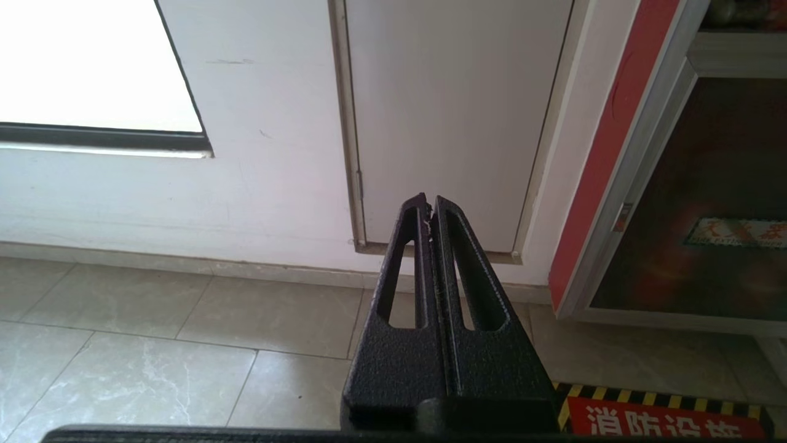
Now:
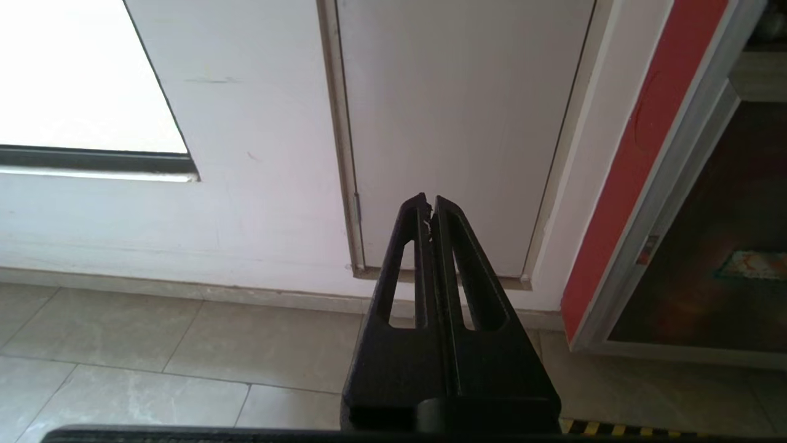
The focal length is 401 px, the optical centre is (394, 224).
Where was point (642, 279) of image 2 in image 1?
[620, 246]
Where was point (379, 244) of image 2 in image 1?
[379, 221]
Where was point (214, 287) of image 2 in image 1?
[223, 262]
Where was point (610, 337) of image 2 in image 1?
[591, 304]
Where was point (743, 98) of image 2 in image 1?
[699, 75]
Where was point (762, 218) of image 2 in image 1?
[723, 186]
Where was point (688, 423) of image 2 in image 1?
[664, 385]
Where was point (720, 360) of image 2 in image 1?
[693, 325]
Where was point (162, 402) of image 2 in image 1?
[175, 365]
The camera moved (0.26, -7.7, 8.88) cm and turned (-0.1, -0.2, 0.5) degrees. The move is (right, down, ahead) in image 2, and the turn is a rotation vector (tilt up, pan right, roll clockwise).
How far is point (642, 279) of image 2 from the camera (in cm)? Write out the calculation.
Same point in image 1: (620, 246)
Lens distortion: small
Without the rotation = (620, 246) rotated by (0.1, 0.2, -0.5) degrees = (622, 243)
Parallax in y = 243 - 279 = -36 px
Pixels from centre = 243 - 224 = 19 px
Depth = (focal length × move down - pixels from centre × move ahead) / parallax = (401 × (-7.7) - 19 × 8.88) / (-36) = (-3087.7 - 168.72) / (-36) = -3256.42 / (-36) = 90.5 cm
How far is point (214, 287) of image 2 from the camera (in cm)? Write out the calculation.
Same point in image 1: (223, 262)
Lens distortion: small
Without the rotation = (223, 262) rotated by (0.1, 0.2, -0.5) degrees = (225, 263)
Parallax in y = 263 - 287 = -24 px
Pixels from centre = 263 - 224 = 39 px
Depth = (focal length × move down - pixels from centre × move ahead) / parallax = (401 × (-7.7) - 39 × 8.88) / (-24) = (-3087.7 - 346.32) / (-24) = -3434.02 / (-24) = 143.1 cm
